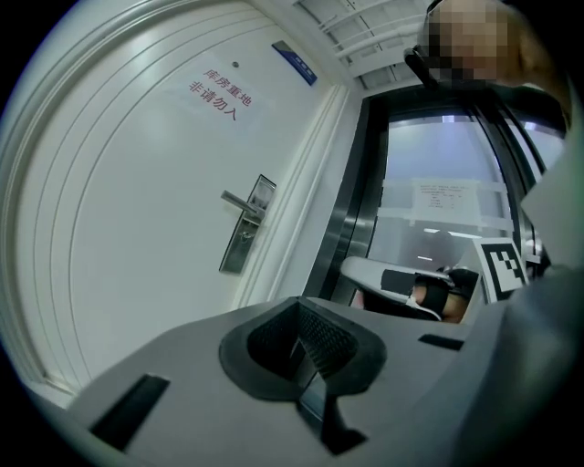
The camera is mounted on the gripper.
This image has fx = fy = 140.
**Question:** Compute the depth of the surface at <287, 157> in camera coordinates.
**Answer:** approx. 483 millimeters

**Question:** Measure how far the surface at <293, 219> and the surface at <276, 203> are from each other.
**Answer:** approx. 81 millimeters

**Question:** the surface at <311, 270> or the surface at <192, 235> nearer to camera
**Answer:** the surface at <192, 235>

